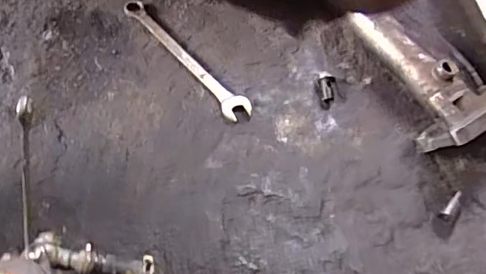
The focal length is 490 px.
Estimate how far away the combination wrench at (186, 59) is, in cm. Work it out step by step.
Edges: (133, 0), (247, 120)
Actual size across the line of sight: about 23.1 cm
Apparent size = sqrt((247 - 133)^2 + (120 - 0)^2) = 166 px
Distance from the camera = focal length * actual size / apparent size = 490 * 23.1 / 166 = 68.2 cm
